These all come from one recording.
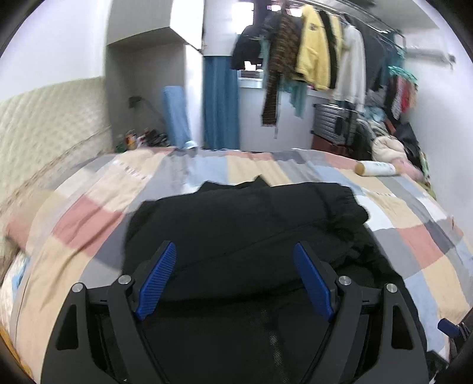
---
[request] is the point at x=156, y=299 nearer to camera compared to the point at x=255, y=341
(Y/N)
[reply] Y
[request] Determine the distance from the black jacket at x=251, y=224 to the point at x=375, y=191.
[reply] Somewhere around 67.0 cm.
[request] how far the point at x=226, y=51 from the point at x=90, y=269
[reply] Straight line: 207.5 cm.
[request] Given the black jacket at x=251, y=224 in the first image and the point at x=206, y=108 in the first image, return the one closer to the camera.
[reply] That's the black jacket at x=251, y=224 in the first image.
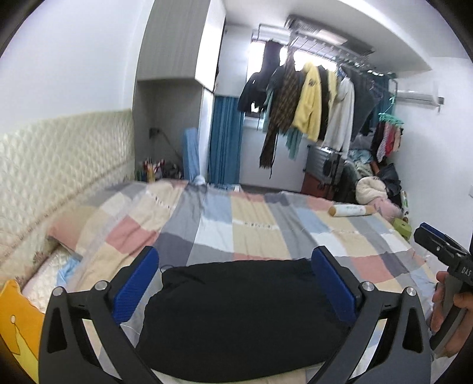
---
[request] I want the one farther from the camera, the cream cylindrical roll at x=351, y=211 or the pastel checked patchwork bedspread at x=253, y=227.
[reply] Probably the cream cylindrical roll.
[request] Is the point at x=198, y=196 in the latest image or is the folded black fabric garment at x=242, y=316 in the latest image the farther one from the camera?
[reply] The point at x=198, y=196 in the latest image.
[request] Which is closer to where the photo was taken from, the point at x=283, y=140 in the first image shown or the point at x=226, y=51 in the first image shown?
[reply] The point at x=226, y=51 in the first image shown is closer.
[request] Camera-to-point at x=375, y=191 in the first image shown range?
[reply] Depth: 59.5 cm.
